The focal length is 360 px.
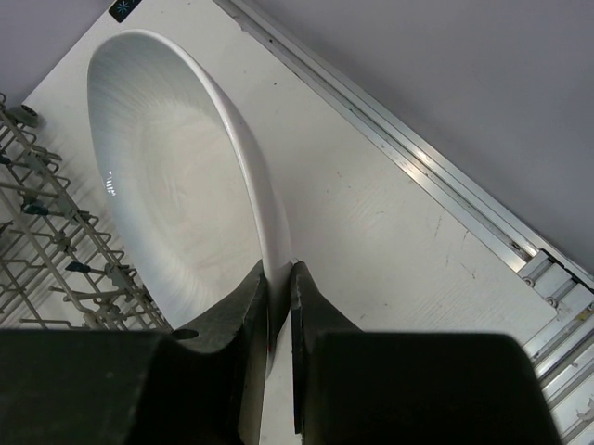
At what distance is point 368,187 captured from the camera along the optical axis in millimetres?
422

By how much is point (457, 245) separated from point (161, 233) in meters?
0.30

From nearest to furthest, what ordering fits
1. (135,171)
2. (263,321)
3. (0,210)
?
(263,321), (135,171), (0,210)

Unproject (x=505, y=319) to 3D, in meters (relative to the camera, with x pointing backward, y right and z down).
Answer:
(-0.377, 0.218, 0.096)

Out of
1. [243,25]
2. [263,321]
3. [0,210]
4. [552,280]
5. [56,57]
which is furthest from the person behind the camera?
[56,57]

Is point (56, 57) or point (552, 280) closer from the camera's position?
point (552, 280)

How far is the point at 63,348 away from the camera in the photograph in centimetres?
3.3

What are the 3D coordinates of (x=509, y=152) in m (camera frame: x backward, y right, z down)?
(-0.330, 0.194, -0.069)

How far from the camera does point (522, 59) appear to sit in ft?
0.77

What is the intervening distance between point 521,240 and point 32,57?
694 millimetres

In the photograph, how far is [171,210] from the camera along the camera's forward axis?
0.26 m

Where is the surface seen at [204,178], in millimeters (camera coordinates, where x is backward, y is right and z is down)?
(-229, -59, -31)

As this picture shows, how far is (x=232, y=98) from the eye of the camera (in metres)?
0.47

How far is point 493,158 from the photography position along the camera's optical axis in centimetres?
35.9

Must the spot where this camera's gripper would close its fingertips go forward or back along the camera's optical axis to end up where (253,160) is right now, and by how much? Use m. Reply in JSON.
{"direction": "back", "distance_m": 0.019}

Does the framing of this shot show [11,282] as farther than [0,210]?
Yes

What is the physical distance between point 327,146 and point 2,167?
17.99 inches

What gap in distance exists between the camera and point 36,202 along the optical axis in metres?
0.48

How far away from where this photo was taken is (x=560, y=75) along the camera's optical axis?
8.77 inches

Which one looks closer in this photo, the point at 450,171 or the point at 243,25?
the point at 450,171

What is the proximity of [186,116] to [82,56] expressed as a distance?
1.459ft

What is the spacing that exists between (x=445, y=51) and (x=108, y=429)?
0.33 meters

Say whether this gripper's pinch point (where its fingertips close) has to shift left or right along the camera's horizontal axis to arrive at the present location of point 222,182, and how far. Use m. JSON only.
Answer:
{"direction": "left", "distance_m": 0.039}

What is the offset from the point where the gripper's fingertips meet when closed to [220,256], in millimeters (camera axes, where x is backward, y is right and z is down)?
(-80, -42, 1)

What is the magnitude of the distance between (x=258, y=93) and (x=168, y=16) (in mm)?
189

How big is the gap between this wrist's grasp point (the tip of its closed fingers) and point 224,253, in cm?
8.7

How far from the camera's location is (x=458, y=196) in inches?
16.37
